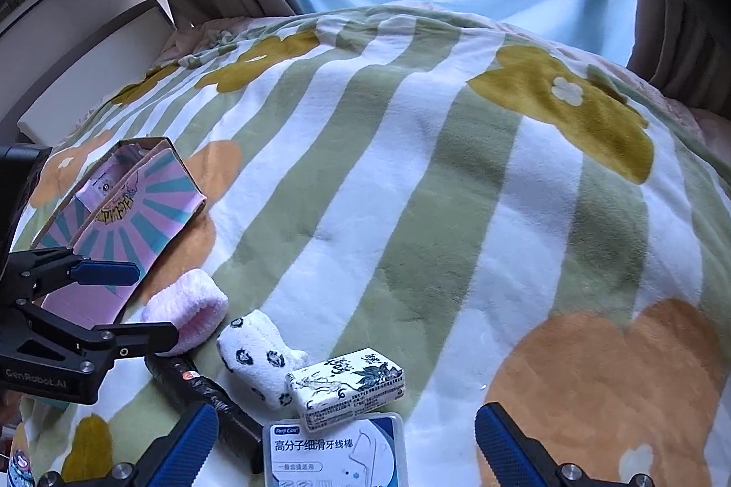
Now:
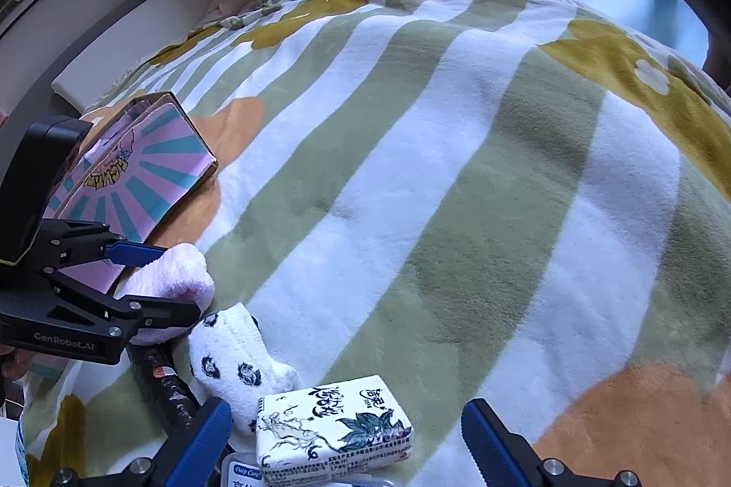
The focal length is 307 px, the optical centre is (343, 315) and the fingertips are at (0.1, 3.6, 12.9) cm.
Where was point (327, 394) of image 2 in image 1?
[338, 362]
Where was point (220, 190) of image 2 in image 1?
[213, 224]
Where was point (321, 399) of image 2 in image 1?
[335, 365]
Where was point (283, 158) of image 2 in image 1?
[267, 195]
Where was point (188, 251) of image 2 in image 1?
[200, 275]
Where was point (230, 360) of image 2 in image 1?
[259, 349]
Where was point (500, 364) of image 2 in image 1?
[455, 328]
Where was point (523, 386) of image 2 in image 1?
[474, 340]
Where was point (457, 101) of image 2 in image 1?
[404, 140]
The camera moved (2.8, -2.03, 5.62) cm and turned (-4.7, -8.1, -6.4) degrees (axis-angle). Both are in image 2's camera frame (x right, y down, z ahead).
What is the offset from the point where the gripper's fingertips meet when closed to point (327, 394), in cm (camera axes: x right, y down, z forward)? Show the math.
In image 1: (338, 362)
Lens distortion: small
With the camera's turn undone = (338, 362) rotated by (4.7, 8.1, 6.4) degrees = (378, 338)
Shift in y = 338 - 394 = -56 px
Pixels from centre = 338 - 315 = 23 px
Depth = (focal length * move down - pixels from centre * move ahead) / shift = (307 * (-2.03) - 23 * 5.62) / (-56) = (-623.21 - 129.26) / (-56) = -752.47 / (-56) = 13.4 cm
Right of the camera = (x - centre x) * depth / focal length = (327 - 343) * 13.4 / 307 = -0.7 cm
Down from the camera = (y - centre y) * depth / focal length = (394 - 315) * 13.4 / 307 = 3.4 cm
Offset = (right, down, depth) - fingertips = (-0.7, 3.4, 13.4) - (0.1, 3.6, 12.9) = (-0.8, -0.2, 0.5) cm
Between the fingers? yes
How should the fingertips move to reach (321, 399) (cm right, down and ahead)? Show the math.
In image 1: (335, 365)
Lens distortion: small
With the camera's turn undone = (335, 365) rotated by (4.7, 8.1, 6.4) degrees = (374, 341)
Shift in y = 341 - 399 = -58 px
Pixels from centre = 341 - 315 = 26 px
Depth = (focal length * move down - pixels from centre * move ahead) / shift = (307 * (-2.03) - 26 * 5.62) / (-58) = (-623.21 - 146.12) / (-58) = -769.33 / (-58) = 13.3 cm
Right of the camera = (x - centre x) * depth / focal length = (321 - 343) * 13.3 / 307 = -1.0 cm
Down from the camera = (y - centre y) * depth / focal length = (399 - 315) * 13.3 / 307 = 3.6 cm
Offset = (right, down, depth) - fingertips = (-1.0, 3.6, 13.3) - (0.1, 3.6, 12.9) = (-1.1, 0.0, 0.4) cm
Between the fingers? yes
